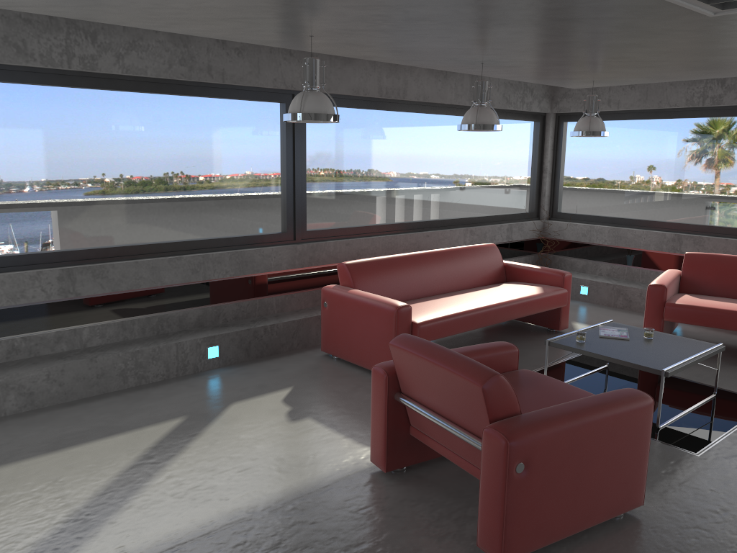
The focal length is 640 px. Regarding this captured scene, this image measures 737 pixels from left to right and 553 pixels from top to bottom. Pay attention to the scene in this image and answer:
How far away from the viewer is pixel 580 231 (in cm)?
873

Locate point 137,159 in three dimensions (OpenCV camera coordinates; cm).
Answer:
(-194, -98, 535)

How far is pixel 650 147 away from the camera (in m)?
8.07

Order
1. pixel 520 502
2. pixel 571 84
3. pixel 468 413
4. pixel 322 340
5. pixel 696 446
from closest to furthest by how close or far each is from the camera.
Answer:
pixel 520 502 → pixel 468 413 → pixel 696 446 → pixel 322 340 → pixel 571 84

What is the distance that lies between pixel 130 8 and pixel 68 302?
2481 millimetres

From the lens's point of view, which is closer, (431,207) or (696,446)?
(696,446)

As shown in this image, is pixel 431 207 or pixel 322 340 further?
pixel 431 207

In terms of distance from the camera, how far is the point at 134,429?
4.36 metres

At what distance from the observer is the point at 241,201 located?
6060 mm

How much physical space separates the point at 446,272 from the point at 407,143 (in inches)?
67.1

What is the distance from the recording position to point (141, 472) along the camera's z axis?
378 centimetres

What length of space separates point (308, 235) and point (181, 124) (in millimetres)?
1686

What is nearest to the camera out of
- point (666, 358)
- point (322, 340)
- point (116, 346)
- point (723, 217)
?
point (666, 358)

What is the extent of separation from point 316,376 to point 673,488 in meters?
2.84

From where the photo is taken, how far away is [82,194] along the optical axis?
5.11 metres

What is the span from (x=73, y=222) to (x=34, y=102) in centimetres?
94

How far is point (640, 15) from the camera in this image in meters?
3.53

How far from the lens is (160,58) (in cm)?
520

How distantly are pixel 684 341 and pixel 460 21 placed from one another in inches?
124

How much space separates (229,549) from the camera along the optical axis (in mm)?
3055

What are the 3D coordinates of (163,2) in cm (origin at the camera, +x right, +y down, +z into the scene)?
(-109, -145, 338)

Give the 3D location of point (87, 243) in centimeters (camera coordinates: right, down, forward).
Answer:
(-228, -27, 519)

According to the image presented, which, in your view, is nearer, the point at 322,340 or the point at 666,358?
the point at 666,358
